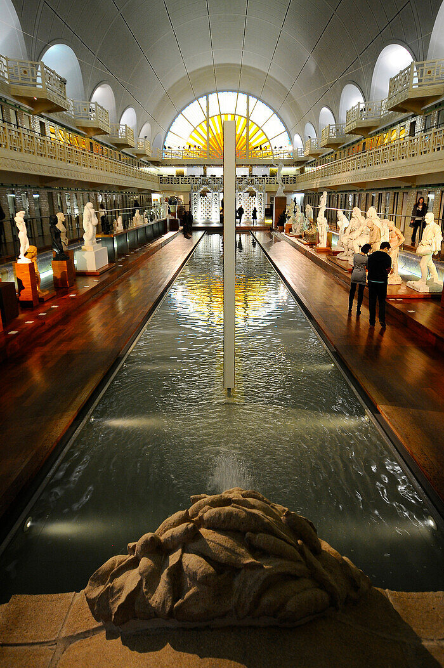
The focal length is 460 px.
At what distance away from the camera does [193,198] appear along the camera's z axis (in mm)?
42394

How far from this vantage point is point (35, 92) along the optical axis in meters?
17.2

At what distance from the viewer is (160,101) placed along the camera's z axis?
147 feet

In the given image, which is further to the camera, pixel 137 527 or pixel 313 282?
pixel 313 282

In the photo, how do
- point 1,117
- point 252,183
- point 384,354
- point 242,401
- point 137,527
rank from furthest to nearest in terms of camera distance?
point 252,183 > point 1,117 > point 384,354 > point 242,401 > point 137,527

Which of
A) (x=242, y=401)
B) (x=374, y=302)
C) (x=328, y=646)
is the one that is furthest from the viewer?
(x=374, y=302)

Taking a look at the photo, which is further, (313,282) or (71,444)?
(313,282)

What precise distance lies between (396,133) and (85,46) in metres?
16.7

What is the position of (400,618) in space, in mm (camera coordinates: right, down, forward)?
(812, 1292, 2085)

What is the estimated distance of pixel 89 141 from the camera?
94.1 feet

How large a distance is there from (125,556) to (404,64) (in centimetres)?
2802

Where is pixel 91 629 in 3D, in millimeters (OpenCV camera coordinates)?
(-565, 1281, 1986)

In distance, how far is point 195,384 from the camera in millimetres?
6010

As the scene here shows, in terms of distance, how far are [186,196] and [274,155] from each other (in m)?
11.4

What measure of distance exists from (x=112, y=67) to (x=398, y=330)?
93.6 ft

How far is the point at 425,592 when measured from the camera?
8.07 feet

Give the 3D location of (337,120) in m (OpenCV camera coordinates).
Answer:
(8.22, -15.27, 33.08)

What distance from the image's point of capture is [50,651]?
6.43 feet

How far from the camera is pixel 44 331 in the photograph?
8.06 metres

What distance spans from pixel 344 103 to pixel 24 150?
2575 cm

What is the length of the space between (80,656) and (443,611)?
1.74m

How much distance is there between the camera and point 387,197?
23.6m

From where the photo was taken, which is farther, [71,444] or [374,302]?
[374,302]
